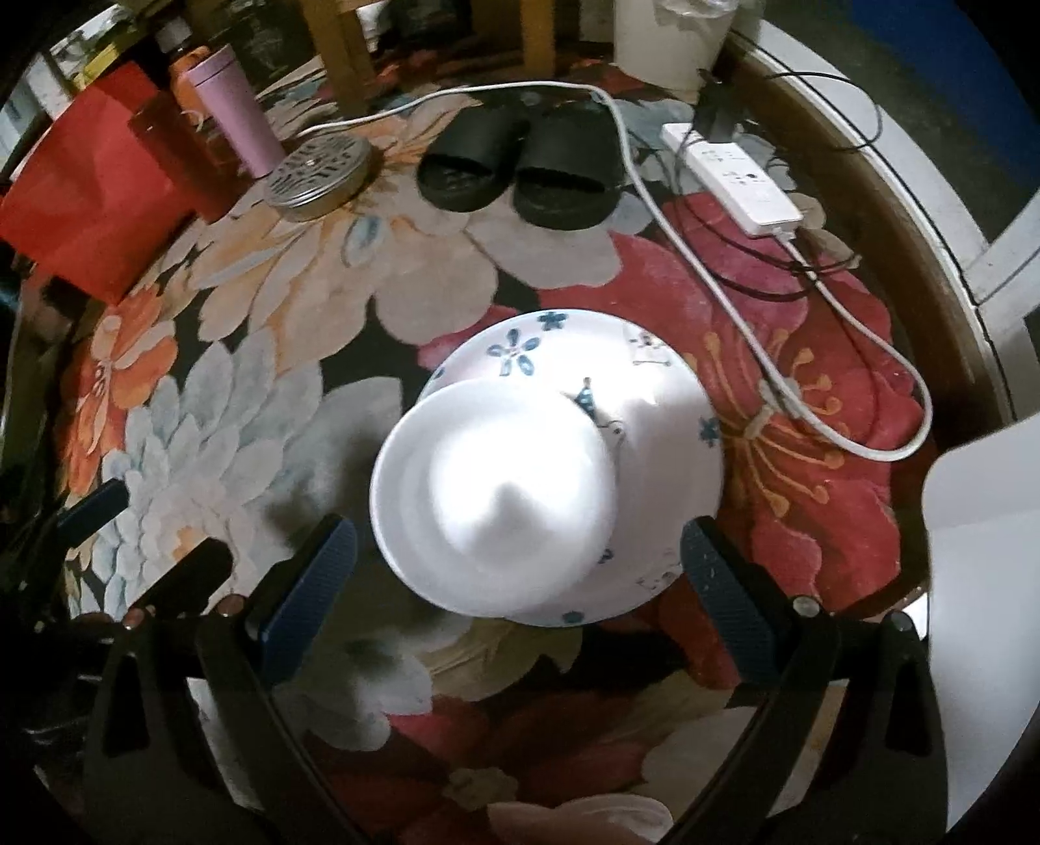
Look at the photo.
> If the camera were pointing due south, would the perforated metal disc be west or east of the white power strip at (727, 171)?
east
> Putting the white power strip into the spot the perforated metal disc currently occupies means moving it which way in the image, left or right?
left
